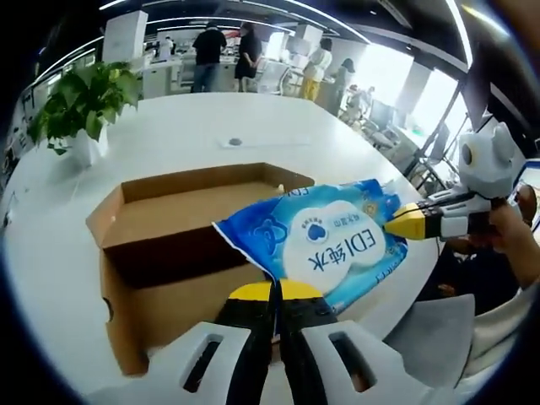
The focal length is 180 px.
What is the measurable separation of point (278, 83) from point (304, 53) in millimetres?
1400

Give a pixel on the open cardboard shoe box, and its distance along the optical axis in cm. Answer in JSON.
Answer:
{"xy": [181, 294], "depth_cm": 20.2}

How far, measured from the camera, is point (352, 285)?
0.122 metres

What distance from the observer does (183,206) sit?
255 millimetres

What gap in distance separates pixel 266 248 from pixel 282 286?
0.103 ft

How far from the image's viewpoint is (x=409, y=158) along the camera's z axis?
5.995ft

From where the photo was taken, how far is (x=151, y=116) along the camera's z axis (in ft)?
1.715

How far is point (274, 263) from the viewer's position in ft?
0.388

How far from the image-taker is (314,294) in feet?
0.289

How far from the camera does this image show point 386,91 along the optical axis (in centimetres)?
336.3

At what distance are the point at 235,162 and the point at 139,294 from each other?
360 millimetres

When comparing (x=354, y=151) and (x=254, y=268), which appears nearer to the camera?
(x=254, y=268)

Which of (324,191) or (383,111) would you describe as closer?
(324,191)

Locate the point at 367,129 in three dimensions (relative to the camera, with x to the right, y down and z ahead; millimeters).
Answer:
(1421, -1117, 2365)

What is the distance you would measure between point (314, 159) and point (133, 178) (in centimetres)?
50.4

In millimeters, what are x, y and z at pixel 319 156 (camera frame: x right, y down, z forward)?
(139, -144, 553)

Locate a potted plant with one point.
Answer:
(79, 106)

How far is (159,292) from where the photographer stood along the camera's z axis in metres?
0.191

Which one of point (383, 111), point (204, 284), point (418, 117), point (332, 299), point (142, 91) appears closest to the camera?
point (332, 299)
